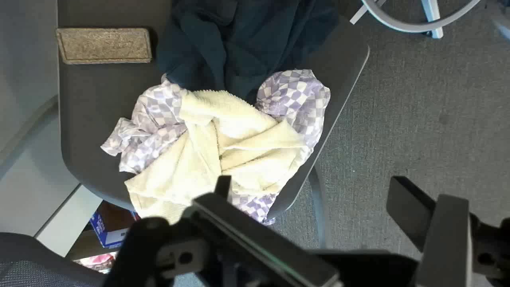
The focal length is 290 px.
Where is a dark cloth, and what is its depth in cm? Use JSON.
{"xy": [243, 44], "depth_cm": 42.4}
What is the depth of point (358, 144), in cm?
138.7
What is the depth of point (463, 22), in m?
1.187
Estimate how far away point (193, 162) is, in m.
0.500
